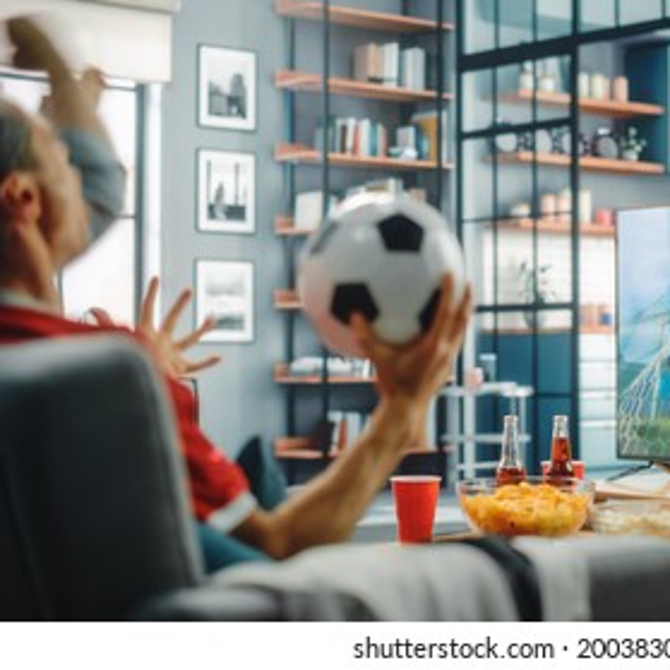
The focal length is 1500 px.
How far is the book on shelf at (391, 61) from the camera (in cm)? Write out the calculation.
Edge pixels: (390, 42), (390, 86)
Physical size: about 24.1 cm
Size in the image = 86 - 42 = 44 px
Depth = focal length * physical size / size in the image = 1500 * 24.1 / 44 = 821.6 cm
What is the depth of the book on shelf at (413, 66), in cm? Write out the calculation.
Edge pixels: (414, 46), (414, 89)
Physical size: about 23.9 cm
Size in the image = 89 - 46 = 43 px
Depth = focal length * physical size / size in the image = 1500 * 23.9 / 43 = 833.7 cm
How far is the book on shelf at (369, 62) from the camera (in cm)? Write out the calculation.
Edge pixels: (368, 42), (368, 81)
Physical size: about 21.7 cm
Size in the image = 81 - 42 = 39 px
Depth = focal length * physical size / size in the image = 1500 * 21.7 / 39 = 834.6 cm
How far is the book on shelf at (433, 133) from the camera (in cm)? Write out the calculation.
Edge pixels: (431, 110), (431, 160)
Physical size: about 28.0 cm
Size in the image = 160 - 110 = 50 px
Depth = focal length * physical size / size in the image = 1500 * 28.0 / 50 = 840.0 cm
